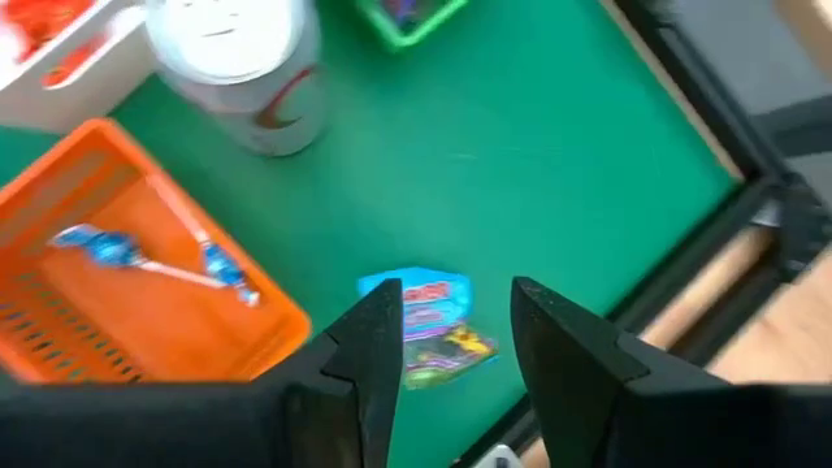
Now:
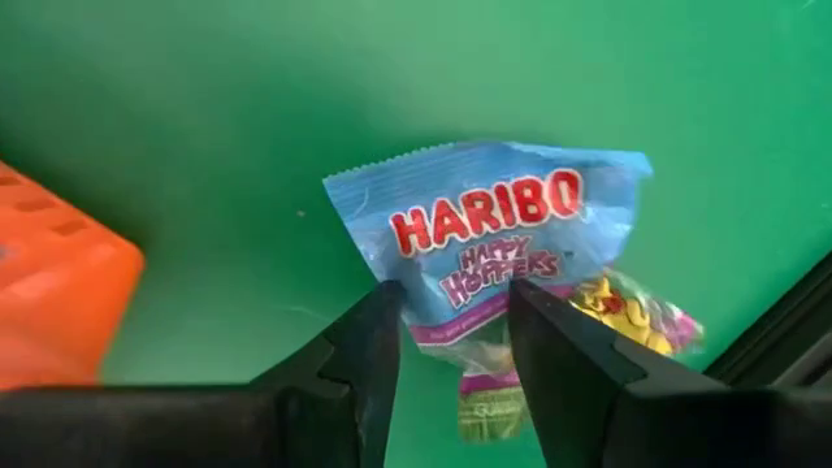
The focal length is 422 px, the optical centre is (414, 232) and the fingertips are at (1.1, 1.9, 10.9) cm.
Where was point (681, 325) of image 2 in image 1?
[492, 345]
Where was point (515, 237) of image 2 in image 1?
[427, 305]
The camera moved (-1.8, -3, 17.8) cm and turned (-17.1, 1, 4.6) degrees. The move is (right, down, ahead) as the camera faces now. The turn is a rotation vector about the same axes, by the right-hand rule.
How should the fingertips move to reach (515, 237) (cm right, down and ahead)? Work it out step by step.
Match in image 1: (427, 305)
Lens distortion: small
With the camera's turn undone = (427, 305) rotated by (17.1, -1, -4.6) degrees = (420, 177)
Parallax in x = 420 - 515 = -95 px
Pixels from centre = 420 - 414 = 6 px
Depth = (focal length * move right - pixels from centre * move ahead) / parallax = (422 * (-1.8) - 6 * 17.8) / (-95) = (-759.6 - 106.8) / (-95) = -866.4 / (-95) = 9.1 cm
Right of the camera = (x - centre x) * depth / focal length = (515 - 414) * 9.1 / 422 = 2.2 cm
Down from the camera = (y - centre y) * depth / focal length = (237 - 232) * 9.1 / 422 = 0.1 cm
From the fingertips = (right, down, depth) - fingertips = (2.2, 0.1, 9.1) - (1.1, 1.9, 10.9) = (1.1, -1.8, -1.8) cm
Between the fingers? no
